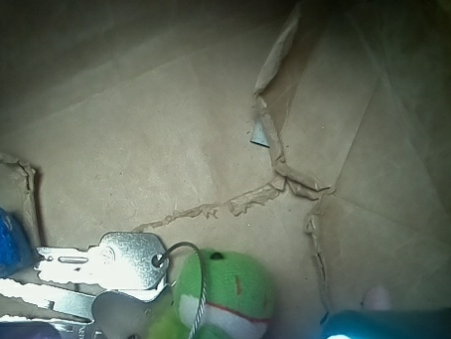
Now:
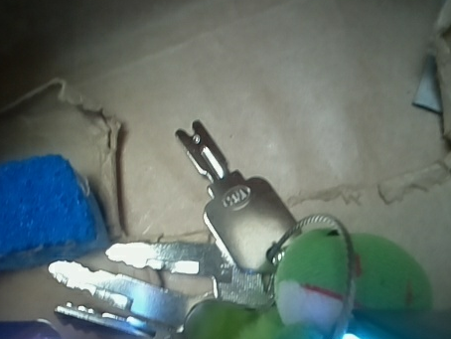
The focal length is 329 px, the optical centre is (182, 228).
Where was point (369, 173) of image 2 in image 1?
[220, 195]
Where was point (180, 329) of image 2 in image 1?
[92, 321]
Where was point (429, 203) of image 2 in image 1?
[264, 213]
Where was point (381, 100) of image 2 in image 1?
[228, 140]
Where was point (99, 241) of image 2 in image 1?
[24, 261]
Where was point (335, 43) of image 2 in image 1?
[193, 98]
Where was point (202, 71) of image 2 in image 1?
[96, 124]
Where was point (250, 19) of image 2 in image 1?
[130, 81]
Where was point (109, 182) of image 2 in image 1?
[30, 216]
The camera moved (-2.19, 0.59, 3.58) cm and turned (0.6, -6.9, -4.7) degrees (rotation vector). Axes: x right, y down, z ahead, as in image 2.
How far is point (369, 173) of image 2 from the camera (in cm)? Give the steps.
In image 1: (220, 195)
Lens distortion: too large to triangulate
Depth: about 9.2 cm
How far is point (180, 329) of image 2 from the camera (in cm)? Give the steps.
In image 1: (92, 321)
Lens distortion: small
With the camera's turn undone = (92, 321) rotated by (-0.6, 6.9, 4.7) degrees = (126, 316)
Shift in x = 126 - 180 = -54 px
Pixels from centre = 126 - 182 = -56 px
Depth = (focal length * move right - pixels from centre * move ahead) / shift = (329 * (-2.19) - (-56) * 3.58) / (-54) = (-720.51 - (-200.48)) / (-54) = -520.03 / (-54) = 9.6 cm
